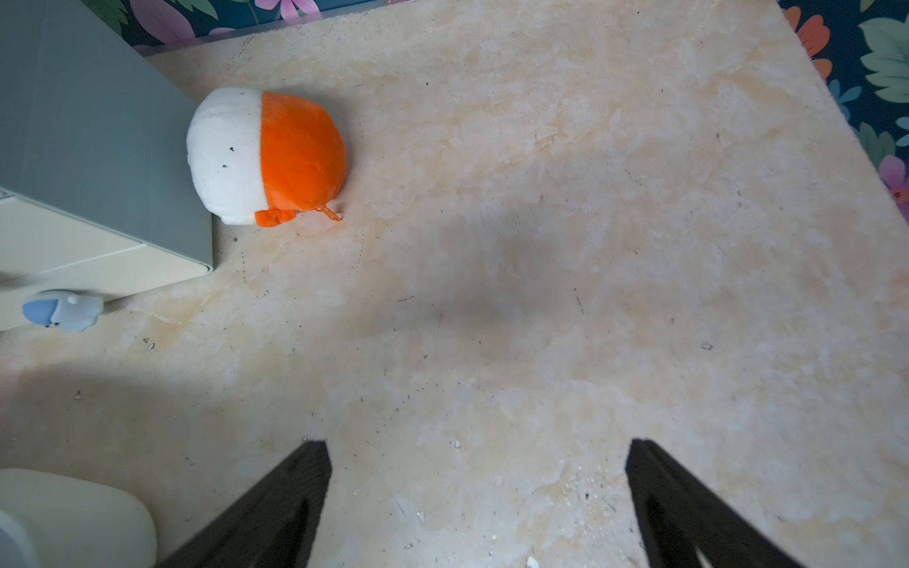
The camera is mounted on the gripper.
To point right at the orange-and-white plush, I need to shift 12.7 cm left and 7.2 cm up.
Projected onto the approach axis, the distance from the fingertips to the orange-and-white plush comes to 15.1 cm.
